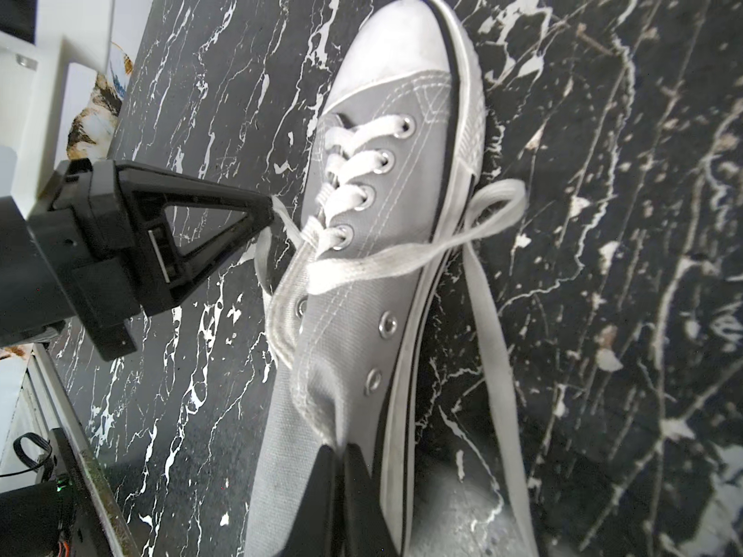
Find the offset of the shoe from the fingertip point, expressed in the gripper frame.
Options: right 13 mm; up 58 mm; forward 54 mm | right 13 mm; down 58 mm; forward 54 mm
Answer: right 13 mm; up 58 mm; forward 54 mm
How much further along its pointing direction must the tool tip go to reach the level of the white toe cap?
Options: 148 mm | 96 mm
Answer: 96 mm
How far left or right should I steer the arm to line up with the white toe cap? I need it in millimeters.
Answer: Right 18 mm
